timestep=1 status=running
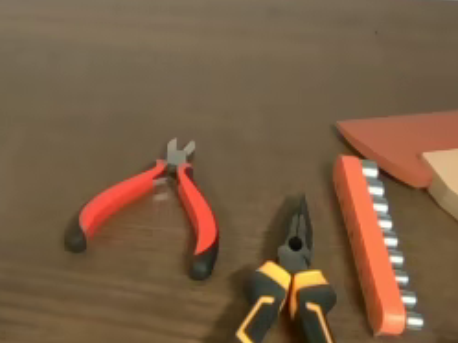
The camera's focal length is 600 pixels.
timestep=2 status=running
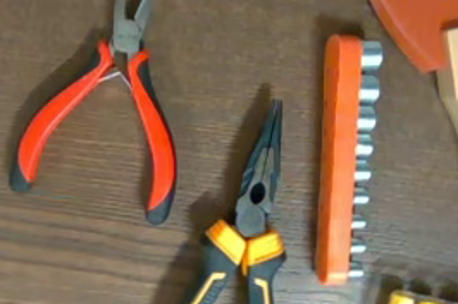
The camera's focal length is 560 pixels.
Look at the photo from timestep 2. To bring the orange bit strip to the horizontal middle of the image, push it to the left.
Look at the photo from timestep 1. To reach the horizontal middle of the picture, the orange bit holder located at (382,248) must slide left.
